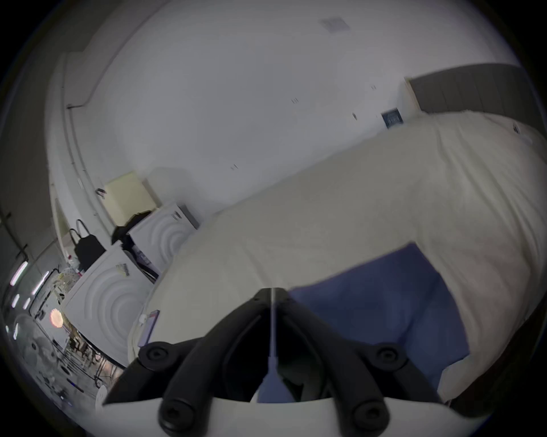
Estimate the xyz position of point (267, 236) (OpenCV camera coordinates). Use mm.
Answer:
(-17, 52, 479)

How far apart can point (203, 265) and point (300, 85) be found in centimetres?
121.1

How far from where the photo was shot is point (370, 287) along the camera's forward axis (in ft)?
0.590

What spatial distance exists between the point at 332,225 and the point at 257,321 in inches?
12.77

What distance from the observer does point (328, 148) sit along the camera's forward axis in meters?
1.037

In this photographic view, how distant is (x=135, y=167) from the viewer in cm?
123.6

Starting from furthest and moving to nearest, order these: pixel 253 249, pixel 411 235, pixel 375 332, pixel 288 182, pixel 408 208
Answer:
pixel 288 182 → pixel 253 249 → pixel 408 208 → pixel 411 235 → pixel 375 332

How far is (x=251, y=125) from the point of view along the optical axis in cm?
102.1

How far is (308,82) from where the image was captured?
2.725 ft

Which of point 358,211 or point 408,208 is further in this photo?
point 358,211

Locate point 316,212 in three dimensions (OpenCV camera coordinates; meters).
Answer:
(0.119, -0.018, 0.445)

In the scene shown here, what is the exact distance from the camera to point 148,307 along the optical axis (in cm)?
49.5

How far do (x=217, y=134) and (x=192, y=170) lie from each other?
0.379 meters

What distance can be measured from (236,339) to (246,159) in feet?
3.972

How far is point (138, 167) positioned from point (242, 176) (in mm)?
1176

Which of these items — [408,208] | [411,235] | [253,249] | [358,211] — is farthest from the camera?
[253,249]

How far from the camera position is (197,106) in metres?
0.964

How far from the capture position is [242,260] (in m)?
0.438

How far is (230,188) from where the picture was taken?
4.152 ft

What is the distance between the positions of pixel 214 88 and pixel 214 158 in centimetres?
55.8

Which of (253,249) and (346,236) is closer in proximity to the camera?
(346,236)

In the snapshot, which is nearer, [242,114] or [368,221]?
[368,221]

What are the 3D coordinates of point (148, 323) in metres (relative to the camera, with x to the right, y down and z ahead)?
(-0.471, 0.391, 0.400)
